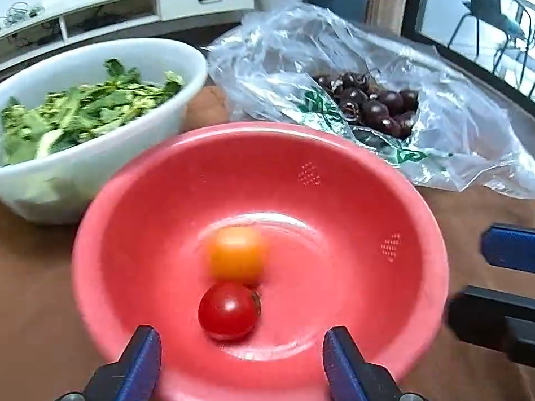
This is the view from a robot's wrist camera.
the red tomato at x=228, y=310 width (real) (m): 0.03
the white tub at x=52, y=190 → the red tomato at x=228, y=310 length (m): 0.14
